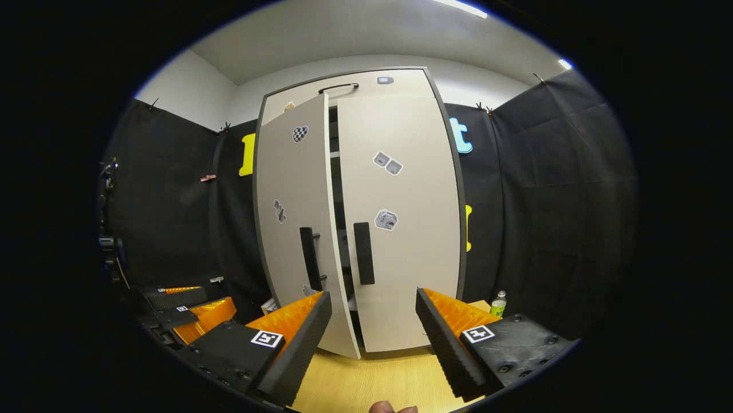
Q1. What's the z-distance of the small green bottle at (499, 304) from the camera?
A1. Looking through the camera, the small green bottle at (499, 304) is about 51 cm away.

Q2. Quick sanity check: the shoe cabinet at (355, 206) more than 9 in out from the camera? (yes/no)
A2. yes

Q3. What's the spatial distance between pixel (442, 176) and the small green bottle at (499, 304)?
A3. The distance from pixel (442, 176) to the small green bottle at (499, 304) is 65 cm.

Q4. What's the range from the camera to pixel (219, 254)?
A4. Pixel (219, 254) is at a depth of 86 cm.

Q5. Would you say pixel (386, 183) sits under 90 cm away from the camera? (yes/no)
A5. yes

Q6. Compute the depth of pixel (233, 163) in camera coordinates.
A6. Measured from the camera, pixel (233, 163) is 90 cm away.

